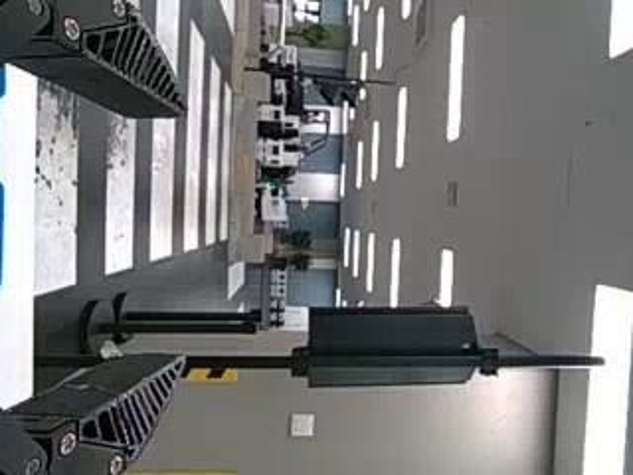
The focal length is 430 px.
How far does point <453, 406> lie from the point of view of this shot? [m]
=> 2.40 m.
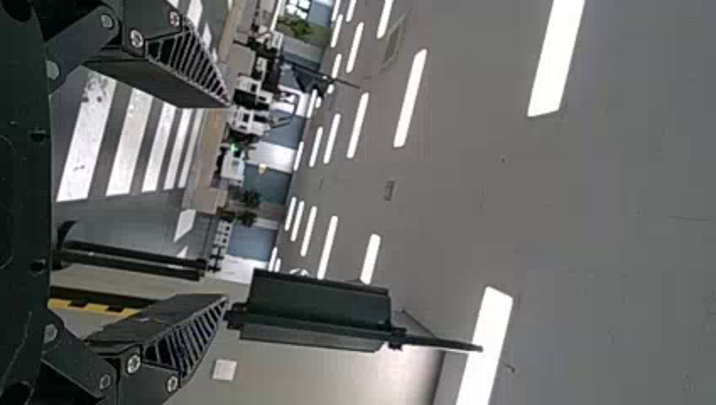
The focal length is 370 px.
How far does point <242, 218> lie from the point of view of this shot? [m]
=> 10.58 m.
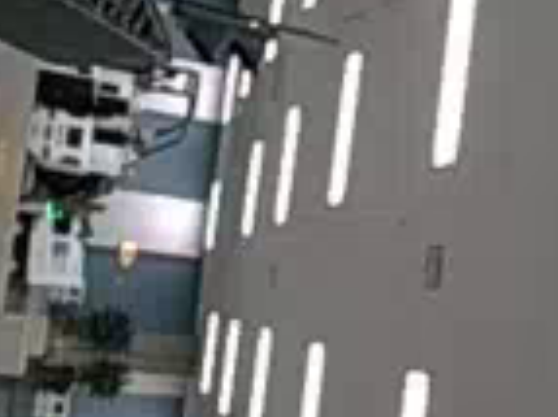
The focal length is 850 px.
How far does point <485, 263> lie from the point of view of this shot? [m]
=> 3.73 m.
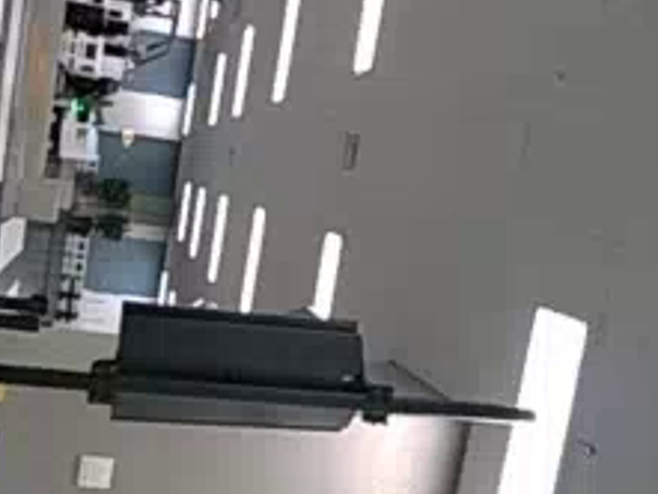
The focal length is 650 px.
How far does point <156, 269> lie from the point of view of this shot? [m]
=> 10.47 m.
